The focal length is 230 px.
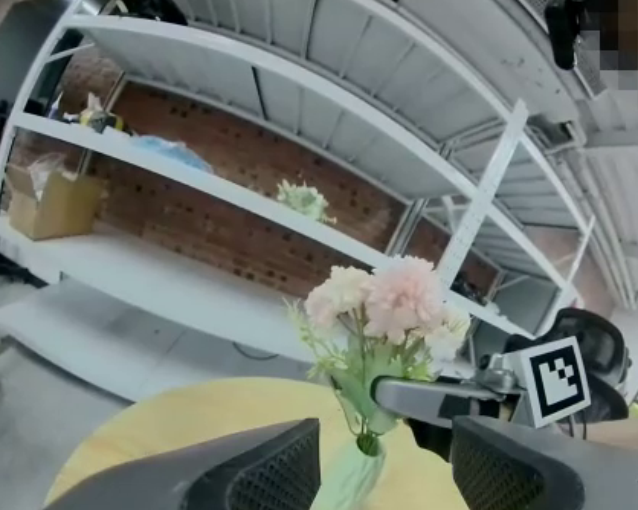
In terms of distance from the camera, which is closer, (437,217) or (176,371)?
(176,371)

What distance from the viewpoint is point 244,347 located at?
1.369 meters

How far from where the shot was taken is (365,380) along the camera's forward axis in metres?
0.175

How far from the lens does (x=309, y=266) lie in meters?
1.428

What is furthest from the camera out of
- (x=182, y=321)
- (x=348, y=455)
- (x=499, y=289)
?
(x=499, y=289)

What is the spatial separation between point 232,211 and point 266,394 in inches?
45.74

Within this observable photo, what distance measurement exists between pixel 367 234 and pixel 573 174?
74.92 inches

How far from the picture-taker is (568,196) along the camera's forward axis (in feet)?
2.779

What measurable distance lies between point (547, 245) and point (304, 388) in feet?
8.417

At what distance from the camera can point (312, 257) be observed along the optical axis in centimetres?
142.2

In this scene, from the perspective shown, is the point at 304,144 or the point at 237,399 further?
the point at 304,144

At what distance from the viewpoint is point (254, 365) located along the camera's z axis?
1.247 m

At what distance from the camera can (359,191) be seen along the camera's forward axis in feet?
4.619

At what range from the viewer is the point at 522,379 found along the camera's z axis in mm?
115

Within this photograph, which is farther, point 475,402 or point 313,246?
point 313,246

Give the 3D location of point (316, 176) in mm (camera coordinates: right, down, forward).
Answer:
(-23, -455, 1377)

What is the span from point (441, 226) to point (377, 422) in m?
1.538

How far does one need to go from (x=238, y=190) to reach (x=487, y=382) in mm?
761

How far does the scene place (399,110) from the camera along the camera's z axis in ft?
4.177

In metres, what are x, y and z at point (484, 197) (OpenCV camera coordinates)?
(0.654, -0.270, 0.803)

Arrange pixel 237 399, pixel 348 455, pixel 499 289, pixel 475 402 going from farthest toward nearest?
pixel 499 289, pixel 237 399, pixel 348 455, pixel 475 402

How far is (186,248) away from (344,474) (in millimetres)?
1443

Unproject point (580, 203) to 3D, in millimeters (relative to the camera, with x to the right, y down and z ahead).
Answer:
(2361, -669, 1343)
